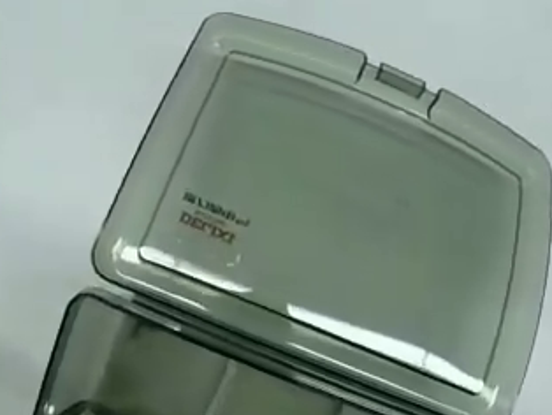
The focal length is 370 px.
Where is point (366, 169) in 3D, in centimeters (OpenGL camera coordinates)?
(3.4, 1.5, -13.4)

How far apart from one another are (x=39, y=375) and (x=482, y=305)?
0.635ft

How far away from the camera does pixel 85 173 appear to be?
0.154 meters

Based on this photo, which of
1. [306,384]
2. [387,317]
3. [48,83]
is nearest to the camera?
[306,384]

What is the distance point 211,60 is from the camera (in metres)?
0.137

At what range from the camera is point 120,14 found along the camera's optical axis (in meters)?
0.176

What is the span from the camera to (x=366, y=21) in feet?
0.592

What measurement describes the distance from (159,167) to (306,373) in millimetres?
83

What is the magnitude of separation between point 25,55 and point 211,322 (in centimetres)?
18.8

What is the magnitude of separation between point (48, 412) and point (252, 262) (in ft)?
0.286

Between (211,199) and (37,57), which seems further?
(37,57)

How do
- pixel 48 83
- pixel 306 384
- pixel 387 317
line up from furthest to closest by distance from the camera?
pixel 48 83, pixel 387 317, pixel 306 384

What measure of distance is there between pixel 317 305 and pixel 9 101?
0.188 metres

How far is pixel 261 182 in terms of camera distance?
5.10 inches

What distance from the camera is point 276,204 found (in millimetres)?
128

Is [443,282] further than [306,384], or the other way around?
[443,282]

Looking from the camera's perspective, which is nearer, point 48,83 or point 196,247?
point 196,247

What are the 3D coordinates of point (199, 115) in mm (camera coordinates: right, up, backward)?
(-27, 35, -134)

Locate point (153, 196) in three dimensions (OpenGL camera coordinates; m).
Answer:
(-0.041, 0.005, -0.122)

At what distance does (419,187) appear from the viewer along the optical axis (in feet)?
0.440

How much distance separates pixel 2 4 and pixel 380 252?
0.900 feet

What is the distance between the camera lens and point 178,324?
0.334 ft

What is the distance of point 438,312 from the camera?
0.401 feet
